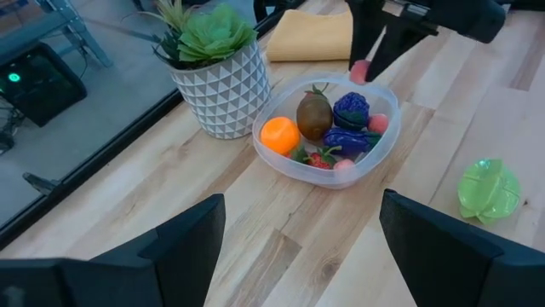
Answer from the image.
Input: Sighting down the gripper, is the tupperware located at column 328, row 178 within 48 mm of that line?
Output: no
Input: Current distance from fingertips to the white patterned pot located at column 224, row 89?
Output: 286 mm
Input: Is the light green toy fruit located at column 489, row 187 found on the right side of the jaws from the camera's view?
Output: yes
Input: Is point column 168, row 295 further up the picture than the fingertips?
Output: no
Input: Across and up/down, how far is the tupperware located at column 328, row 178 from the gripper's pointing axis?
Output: right 47 mm and down 70 mm
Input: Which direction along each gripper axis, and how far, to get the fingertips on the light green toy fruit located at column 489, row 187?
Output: right 193 mm, down 61 mm and forward 138 mm
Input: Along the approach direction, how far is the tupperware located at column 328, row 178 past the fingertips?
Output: 177 mm
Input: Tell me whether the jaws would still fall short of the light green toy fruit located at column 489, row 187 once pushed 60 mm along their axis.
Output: yes
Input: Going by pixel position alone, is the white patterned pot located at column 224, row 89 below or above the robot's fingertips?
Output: above
